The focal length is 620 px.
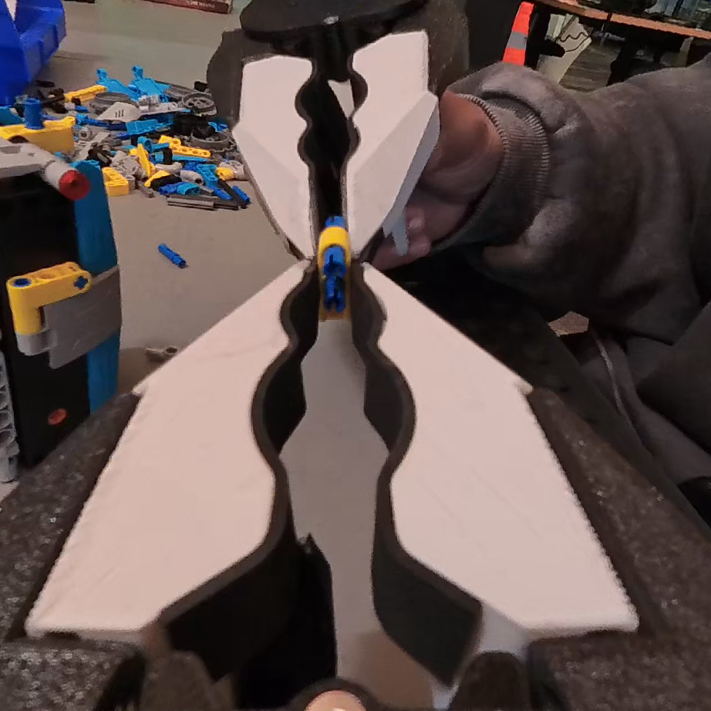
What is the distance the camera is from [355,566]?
21.5 cm

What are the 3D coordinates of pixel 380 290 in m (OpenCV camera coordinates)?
(0.004, -0.013, 0.121)

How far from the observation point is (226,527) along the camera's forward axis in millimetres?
74

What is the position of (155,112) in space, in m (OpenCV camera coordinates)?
(-0.175, -0.212, 0.523)

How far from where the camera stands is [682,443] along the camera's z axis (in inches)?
12.32

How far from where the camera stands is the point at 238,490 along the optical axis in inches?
3.10

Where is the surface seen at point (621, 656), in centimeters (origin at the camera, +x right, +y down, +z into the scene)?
(2.6, 2.9, 6.3)

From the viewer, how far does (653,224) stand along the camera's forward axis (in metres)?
0.34

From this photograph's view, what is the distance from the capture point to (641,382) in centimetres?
34.6

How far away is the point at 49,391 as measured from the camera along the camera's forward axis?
211 mm

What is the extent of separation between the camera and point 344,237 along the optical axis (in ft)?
0.49

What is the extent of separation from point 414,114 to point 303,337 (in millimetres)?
93

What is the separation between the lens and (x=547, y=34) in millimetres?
4016
